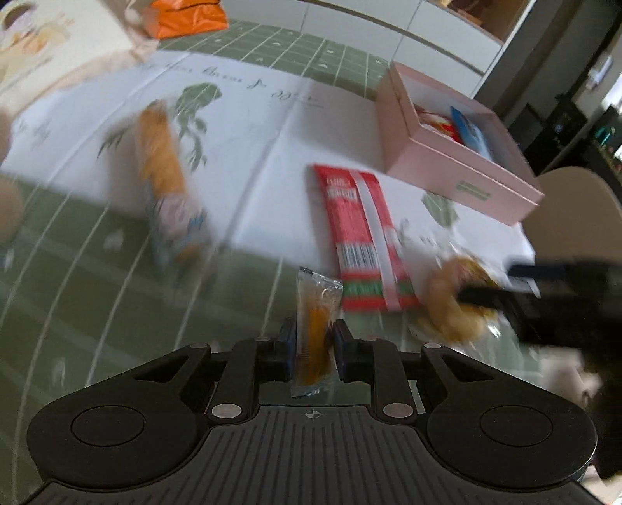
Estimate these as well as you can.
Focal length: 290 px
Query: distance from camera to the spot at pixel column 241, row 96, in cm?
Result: about 29.1 cm
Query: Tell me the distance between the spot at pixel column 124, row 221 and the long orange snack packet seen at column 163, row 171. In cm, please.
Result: about 4.9 cm
